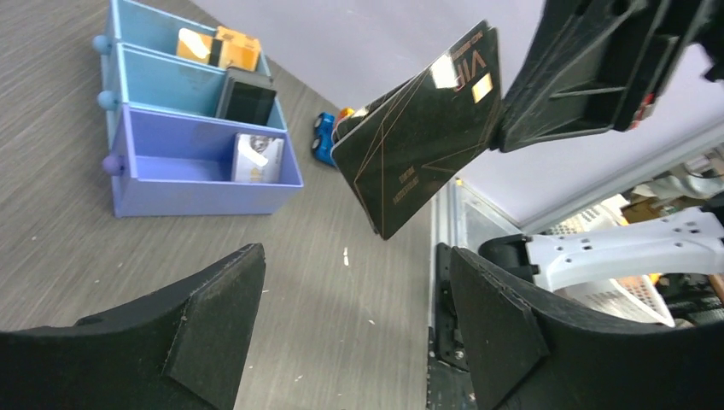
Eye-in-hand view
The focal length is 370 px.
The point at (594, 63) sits 19.4 cm from the camera.
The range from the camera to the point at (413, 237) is 60.6 cm.
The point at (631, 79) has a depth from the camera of 19.2 cm.
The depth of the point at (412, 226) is 61.8 cm.
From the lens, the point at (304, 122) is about 58.0 cm away.
